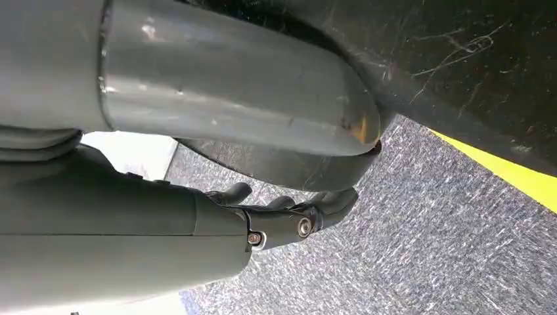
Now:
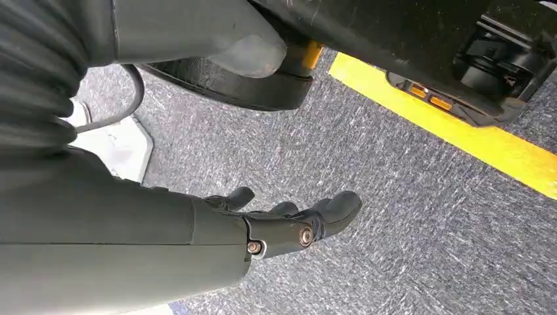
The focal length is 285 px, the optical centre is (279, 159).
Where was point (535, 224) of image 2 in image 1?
out of view
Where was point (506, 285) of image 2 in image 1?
out of view
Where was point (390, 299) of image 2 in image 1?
out of view
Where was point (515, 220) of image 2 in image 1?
out of view
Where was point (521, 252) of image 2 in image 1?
out of view
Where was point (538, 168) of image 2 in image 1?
out of view
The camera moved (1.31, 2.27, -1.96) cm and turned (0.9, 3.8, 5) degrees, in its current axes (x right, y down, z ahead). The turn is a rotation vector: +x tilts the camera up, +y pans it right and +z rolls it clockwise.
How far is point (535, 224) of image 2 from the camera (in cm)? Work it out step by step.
Match in image 1: out of view, so can't triangulate
Estimated depth ≈ 28.1 cm
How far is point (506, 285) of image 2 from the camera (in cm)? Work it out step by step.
Match in image 1: out of view, so can't triangulate
Estimated depth ≈ 29.7 cm
